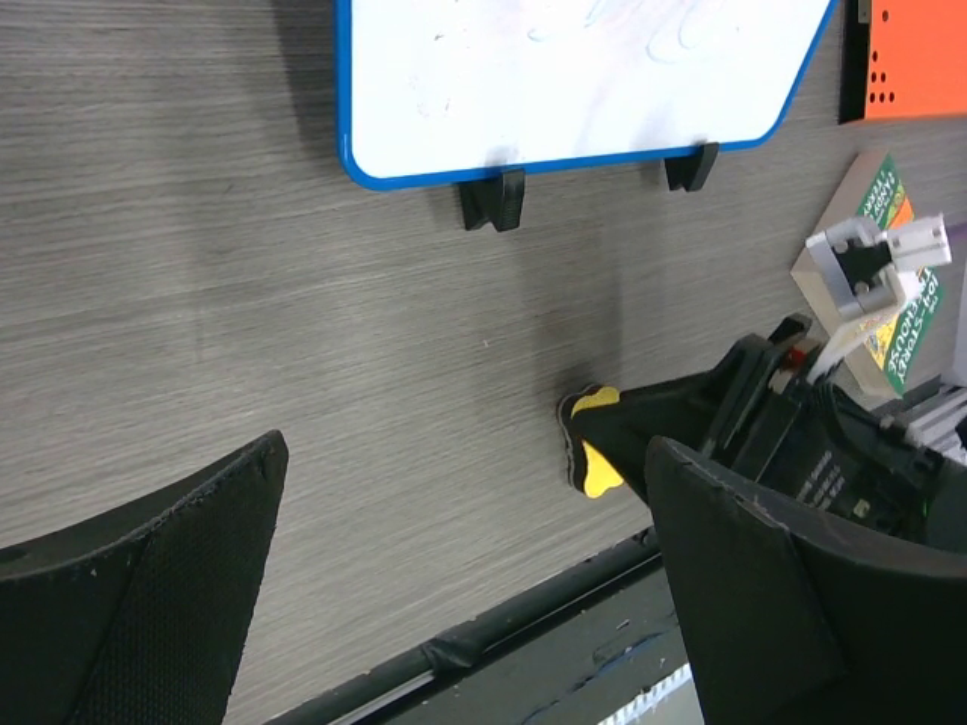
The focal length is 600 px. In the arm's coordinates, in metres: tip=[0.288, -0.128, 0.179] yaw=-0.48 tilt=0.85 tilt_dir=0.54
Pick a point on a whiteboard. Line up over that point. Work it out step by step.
Whiteboard: at (458, 89)
Spot straight below the gripper: (299, 350)
Error right in the image ≈ 0.057 m
Error up in the image ≈ 0.115 m
Image right, in the arm's axes = (cos(yaw), sin(yaw)) = (cos(-0.48), sin(-0.48)) = (0.887, -0.462)
Image up, in the arm's axes = (-sin(yaw), cos(yaw)) = (0.462, 0.887)
Move = error right × image right + error up × image up = 0.057 × (0.887, -0.462) + 0.115 × (0.462, 0.887) = (0.104, 0.076) m
Goal = tip + move = (0.288, -0.128) + (0.104, 0.076) = (0.392, -0.052) m
Distance to move = √(0.104² + 0.076²) = 0.129 m
Lined up to begin with (within 0.02 m)? 0.129 ≥ 0.02, so no
